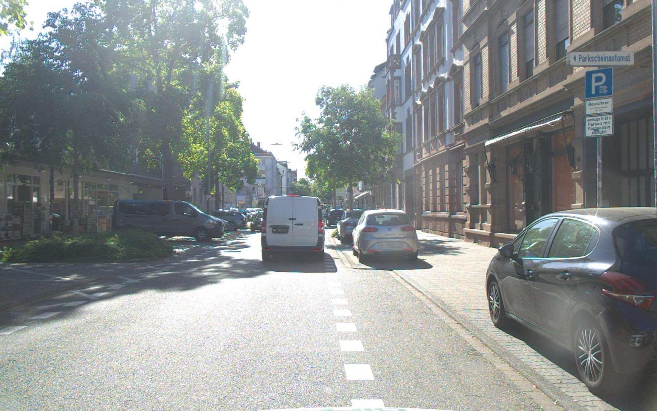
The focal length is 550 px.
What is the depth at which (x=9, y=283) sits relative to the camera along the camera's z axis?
464 inches

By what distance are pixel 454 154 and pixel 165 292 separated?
62.8 feet

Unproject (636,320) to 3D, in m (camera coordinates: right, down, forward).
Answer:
(2.31, 0.86, 4.22)

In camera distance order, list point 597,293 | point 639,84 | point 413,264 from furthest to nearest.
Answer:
point 413,264
point 639,84
point 597,293

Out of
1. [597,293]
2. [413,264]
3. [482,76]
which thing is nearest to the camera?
[597,293]

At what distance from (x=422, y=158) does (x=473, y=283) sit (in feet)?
73.3

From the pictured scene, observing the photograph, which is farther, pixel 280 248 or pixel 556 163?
pixel 556 163

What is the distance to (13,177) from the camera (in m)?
29.3

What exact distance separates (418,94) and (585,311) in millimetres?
31434

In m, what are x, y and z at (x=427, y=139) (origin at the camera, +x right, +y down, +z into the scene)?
(5.57, -3.52, 32.67)

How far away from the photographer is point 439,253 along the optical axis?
1791 centimetres

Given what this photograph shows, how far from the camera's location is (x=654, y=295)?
4304 millimetres

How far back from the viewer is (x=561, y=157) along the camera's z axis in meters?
16.3

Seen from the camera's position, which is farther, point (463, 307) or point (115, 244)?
point (115, 244)

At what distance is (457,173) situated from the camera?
26292 millimetres

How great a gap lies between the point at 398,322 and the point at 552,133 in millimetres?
11289

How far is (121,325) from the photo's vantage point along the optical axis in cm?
729

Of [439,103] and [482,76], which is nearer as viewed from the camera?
[482,76]

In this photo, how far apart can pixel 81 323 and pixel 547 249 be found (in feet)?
19.8

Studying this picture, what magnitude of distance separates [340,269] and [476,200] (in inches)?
445

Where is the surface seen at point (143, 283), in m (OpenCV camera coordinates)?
(-3.98, 1.62, 11.53)

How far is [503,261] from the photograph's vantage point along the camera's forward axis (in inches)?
270

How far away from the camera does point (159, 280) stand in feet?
39.0
